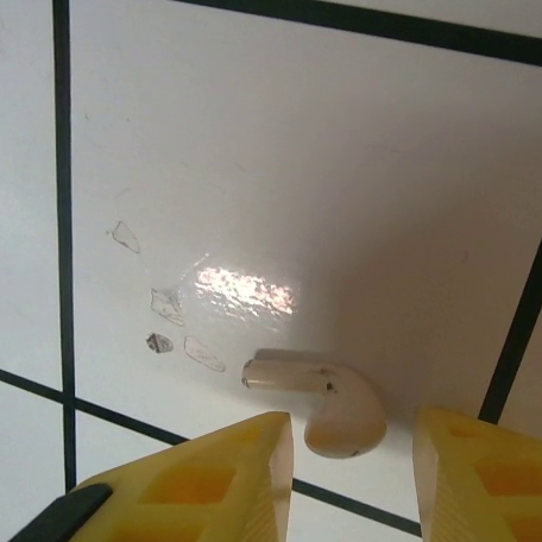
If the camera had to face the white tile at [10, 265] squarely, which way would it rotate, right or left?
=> left
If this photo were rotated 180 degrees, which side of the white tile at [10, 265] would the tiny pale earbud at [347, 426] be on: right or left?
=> left
